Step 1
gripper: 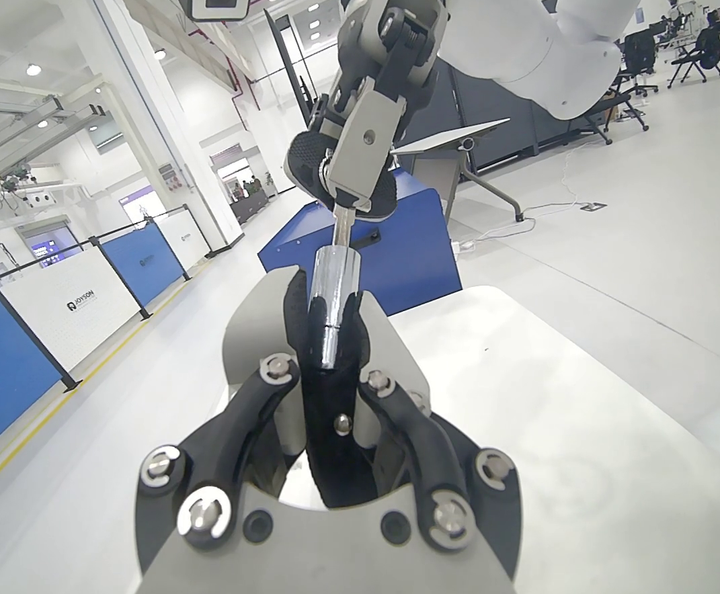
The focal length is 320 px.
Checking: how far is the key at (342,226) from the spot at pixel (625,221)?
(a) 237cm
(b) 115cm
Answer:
(a) 237cm
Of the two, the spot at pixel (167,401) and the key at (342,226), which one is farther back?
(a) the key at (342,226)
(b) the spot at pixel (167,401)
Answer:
(b) the spot at pixel (167,401)
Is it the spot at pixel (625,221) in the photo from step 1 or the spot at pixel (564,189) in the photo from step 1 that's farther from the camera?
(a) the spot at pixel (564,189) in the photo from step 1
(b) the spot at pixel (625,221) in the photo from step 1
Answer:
(a) the spot at pixel (564,189) in the photo from step 1
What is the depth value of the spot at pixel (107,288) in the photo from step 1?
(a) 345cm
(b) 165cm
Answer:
(a) 345cm
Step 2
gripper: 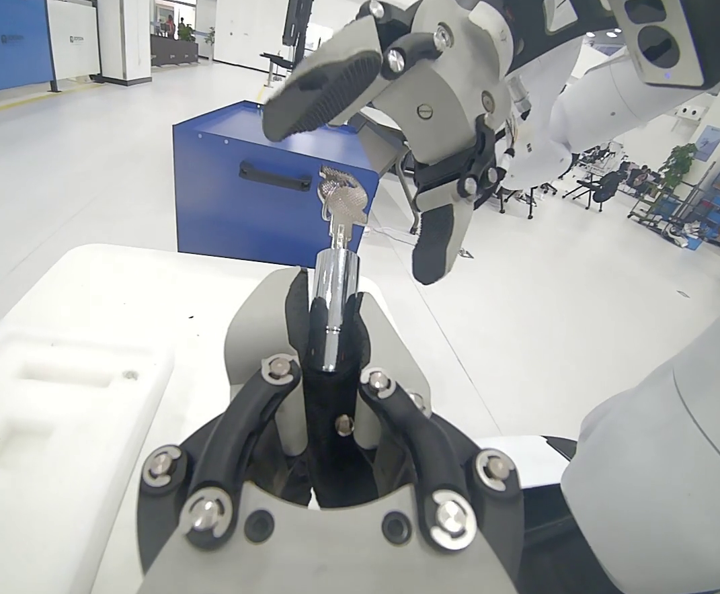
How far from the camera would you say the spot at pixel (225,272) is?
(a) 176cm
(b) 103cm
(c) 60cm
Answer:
(c) 60cm
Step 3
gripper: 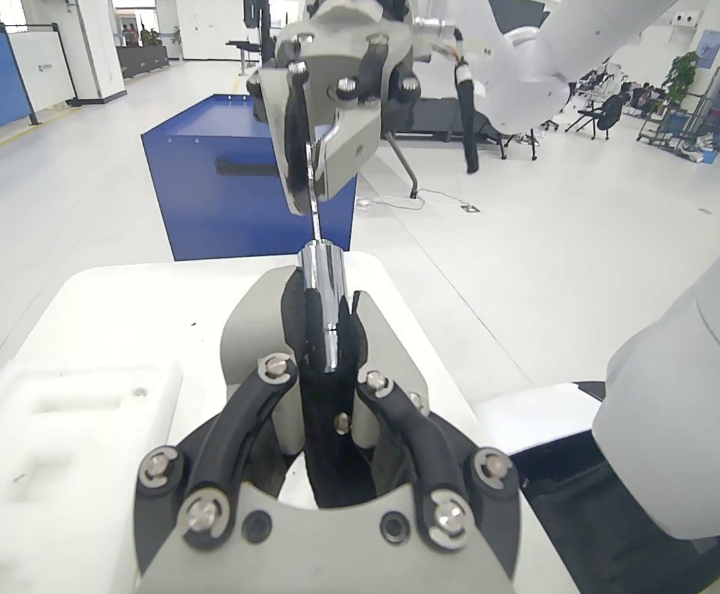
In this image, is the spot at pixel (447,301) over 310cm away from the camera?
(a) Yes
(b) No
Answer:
(b) No
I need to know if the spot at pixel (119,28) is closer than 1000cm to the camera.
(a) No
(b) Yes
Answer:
(b) Yes
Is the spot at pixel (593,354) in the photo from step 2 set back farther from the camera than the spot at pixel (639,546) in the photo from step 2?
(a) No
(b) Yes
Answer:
(b) Yes
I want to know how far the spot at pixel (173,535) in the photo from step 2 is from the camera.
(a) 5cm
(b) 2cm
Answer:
(a) 5cm
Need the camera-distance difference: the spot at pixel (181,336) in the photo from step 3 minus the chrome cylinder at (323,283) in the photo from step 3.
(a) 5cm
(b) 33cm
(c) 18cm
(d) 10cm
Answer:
(b) 33cm
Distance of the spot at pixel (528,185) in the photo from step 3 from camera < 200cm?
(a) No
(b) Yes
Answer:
(a) No
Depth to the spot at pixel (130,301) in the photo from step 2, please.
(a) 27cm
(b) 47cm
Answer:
(b) 47cm
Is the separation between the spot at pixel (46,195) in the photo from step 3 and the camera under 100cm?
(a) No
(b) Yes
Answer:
(a) No
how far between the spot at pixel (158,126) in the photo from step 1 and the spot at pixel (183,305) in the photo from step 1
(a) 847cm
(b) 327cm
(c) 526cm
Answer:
(b) 327cm
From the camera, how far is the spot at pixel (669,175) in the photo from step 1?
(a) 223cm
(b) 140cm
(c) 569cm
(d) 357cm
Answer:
(a) 223cm
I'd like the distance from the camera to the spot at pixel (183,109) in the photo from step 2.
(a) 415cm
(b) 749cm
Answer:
(a) 415cm
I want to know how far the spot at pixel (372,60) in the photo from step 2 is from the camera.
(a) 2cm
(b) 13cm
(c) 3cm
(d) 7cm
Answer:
(b) 13cm
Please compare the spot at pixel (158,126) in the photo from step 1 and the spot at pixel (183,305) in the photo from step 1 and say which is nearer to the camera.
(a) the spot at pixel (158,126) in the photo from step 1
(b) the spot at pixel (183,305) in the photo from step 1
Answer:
(b) the spot at pixel (183,305) in the photo from step 1
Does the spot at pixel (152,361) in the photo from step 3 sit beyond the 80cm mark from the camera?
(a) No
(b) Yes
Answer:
(a) No
